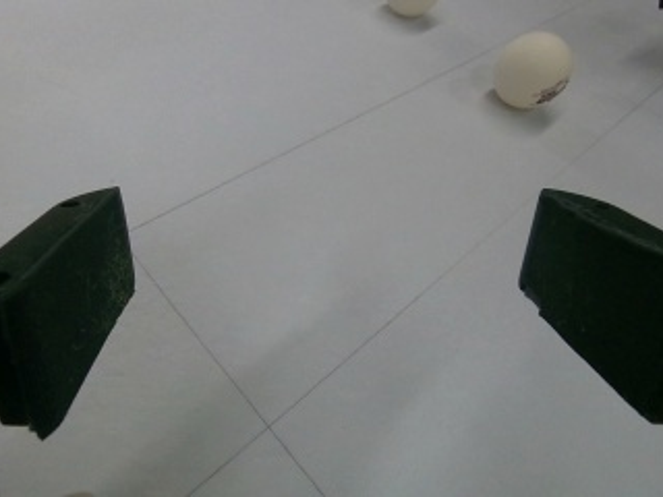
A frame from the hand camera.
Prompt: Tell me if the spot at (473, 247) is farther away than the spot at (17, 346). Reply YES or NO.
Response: YES

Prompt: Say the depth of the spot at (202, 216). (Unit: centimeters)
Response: 17.9 cm

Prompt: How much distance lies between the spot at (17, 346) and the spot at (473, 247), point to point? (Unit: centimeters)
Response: 17.3 cm

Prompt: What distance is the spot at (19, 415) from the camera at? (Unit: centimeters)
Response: 6.4 cm

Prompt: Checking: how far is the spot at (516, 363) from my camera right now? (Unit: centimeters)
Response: 16.5 cm

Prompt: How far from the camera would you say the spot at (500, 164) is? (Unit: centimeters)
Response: 23.6 cm

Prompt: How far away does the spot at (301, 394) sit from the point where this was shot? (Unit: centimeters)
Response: 14.2 cm

